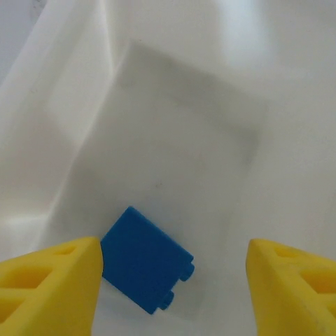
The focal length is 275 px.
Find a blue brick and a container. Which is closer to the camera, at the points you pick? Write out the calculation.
Blue brick: at (147, 258), depth ≈ 12.4 cm
Container: at (187, 140), depth ≈ 16.9 cm
Compare the depths: 12.4 < 16.9
Answer: blue brick
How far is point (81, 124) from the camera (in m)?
0.16
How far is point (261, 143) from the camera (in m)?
0.17
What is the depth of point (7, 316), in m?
0.06
